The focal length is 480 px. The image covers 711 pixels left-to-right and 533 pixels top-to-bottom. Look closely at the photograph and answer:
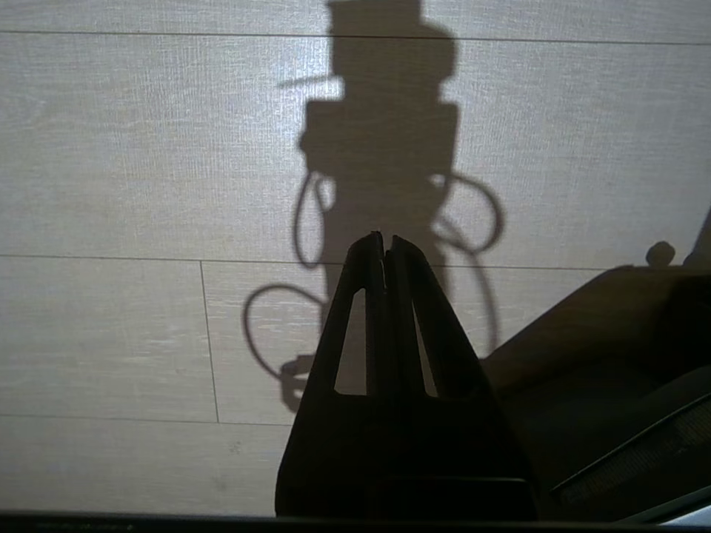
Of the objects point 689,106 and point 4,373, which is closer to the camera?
point 689,106

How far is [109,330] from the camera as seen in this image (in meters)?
0.488

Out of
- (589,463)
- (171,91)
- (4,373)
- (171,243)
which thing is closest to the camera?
(589,463)

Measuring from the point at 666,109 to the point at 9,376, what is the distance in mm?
693

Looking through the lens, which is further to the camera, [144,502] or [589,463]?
[144,502]

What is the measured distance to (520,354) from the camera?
500 millimetres

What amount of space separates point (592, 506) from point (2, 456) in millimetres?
626

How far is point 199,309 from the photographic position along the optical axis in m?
0.478

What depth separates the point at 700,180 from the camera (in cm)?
43.4

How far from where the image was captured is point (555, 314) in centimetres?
48.3

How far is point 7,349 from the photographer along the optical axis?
498 millimetres

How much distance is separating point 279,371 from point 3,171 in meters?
0.319

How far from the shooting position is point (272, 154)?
0.420 metres

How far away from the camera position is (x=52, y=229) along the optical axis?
17.57 inches

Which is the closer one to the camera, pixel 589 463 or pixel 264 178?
pixel 589 463

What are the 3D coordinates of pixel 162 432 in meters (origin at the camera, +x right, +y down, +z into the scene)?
(-0.219, 0.189, 0.538)

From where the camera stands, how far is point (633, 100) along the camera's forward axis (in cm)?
40.8

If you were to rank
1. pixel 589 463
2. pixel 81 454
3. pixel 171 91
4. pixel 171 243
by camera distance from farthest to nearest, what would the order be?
pixel 81 454, pixel 171 243, pixel 171 91, pixel 589 463

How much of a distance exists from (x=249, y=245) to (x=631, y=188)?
0.349 metres

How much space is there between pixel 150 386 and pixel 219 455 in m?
0.116

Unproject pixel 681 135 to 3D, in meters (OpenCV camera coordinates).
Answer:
(0.278, -0.111, 0.419)

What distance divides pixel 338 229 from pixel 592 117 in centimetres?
23.7

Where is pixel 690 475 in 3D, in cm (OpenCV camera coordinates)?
(18.2, 11.4, 26.5)
